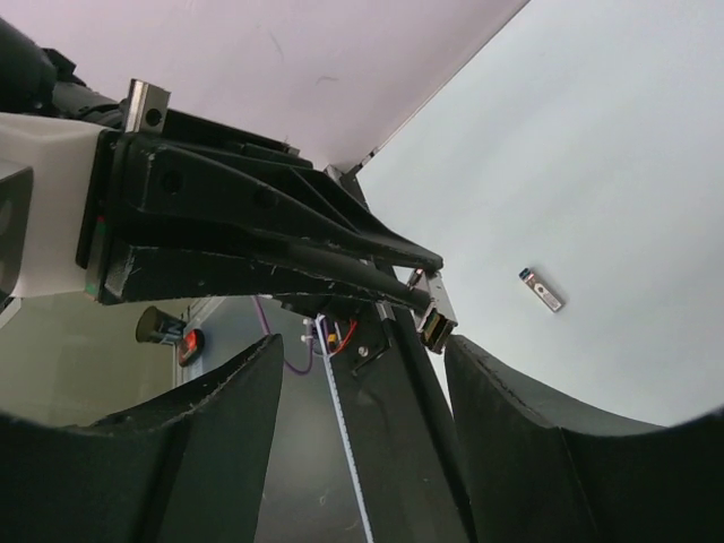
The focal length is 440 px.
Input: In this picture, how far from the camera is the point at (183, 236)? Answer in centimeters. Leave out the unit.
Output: 15.2
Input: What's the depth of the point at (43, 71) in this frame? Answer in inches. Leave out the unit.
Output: 7.2
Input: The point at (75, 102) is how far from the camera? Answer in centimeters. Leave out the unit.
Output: 18.2
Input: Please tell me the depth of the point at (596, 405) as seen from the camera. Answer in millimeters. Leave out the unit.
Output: 385
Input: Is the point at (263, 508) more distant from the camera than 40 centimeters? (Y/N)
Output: Y
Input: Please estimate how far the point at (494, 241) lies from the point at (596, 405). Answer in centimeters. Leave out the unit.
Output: 21.2
